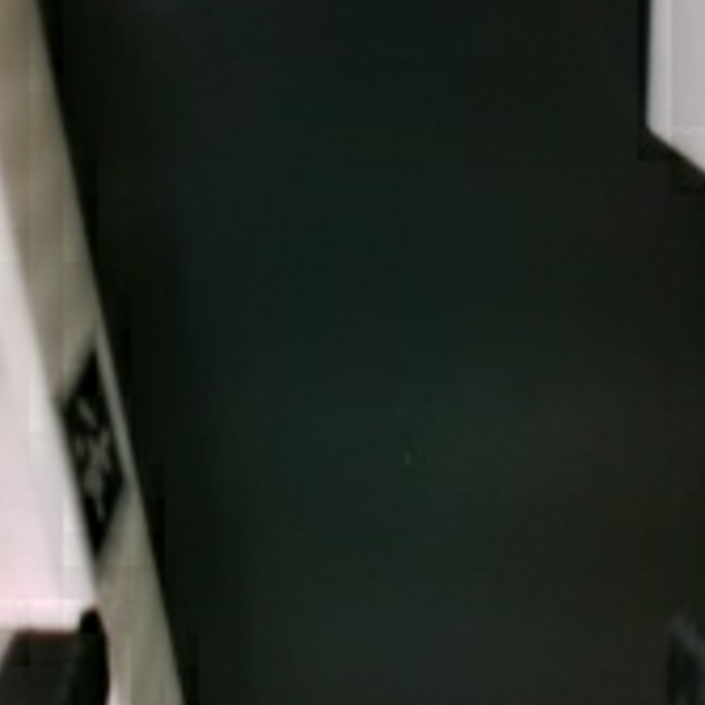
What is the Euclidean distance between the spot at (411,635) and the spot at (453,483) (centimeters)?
2.6 cm
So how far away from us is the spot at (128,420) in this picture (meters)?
0.154 m
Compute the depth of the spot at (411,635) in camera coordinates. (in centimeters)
17.1 cm
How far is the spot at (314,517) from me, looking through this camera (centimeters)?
16.2 cm
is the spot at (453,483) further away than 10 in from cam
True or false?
False
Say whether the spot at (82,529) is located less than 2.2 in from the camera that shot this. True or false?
False
